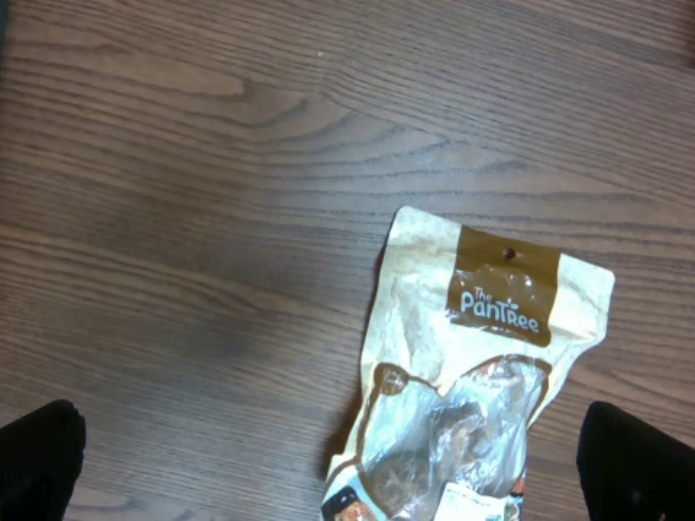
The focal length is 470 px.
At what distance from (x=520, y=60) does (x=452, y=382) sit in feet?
0.682

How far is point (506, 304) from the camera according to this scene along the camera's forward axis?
29.7 centimetres

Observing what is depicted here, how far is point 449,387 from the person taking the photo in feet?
0.985

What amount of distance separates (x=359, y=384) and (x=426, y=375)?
4.5cm

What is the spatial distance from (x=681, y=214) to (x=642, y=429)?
1.007 feet

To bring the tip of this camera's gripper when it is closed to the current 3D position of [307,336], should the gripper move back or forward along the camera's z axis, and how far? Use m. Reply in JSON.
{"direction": "forward", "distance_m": 0.213}

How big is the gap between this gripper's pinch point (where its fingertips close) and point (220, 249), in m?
0.217

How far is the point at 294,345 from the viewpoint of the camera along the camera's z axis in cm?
30.7

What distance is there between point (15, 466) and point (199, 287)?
0.230 metres

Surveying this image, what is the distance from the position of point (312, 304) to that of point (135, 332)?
0.115m

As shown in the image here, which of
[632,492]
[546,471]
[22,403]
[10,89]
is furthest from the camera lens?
[546,471]

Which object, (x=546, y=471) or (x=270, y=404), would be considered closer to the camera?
(x=270, y=404)

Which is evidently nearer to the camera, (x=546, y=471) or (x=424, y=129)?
(x=424, y=129)

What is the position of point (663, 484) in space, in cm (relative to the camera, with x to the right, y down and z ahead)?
(4.6, 3.3, 7.0)

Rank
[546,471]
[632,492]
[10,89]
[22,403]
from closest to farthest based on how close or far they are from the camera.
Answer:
[632,492] → [10,89] → [22,403] → [546,471]

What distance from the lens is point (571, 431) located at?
9.2 centimetres

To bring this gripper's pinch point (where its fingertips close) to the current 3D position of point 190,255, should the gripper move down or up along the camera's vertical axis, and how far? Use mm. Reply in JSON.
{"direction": "up", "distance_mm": 37}

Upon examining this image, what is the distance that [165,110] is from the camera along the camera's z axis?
0.281 m

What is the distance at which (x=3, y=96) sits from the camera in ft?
0.884

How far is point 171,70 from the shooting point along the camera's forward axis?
279 millimetres

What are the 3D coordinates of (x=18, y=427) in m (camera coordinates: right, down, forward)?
(-0.054, 0.027, 0.074)

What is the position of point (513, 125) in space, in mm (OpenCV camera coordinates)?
(105, -86, 305)

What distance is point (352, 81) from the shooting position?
291 millimetres

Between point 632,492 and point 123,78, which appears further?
point 123,78

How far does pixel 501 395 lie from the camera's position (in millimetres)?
304

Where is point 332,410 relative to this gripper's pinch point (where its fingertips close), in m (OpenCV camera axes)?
(-0.005, 0.067, 0.221)

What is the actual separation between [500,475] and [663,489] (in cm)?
26.8
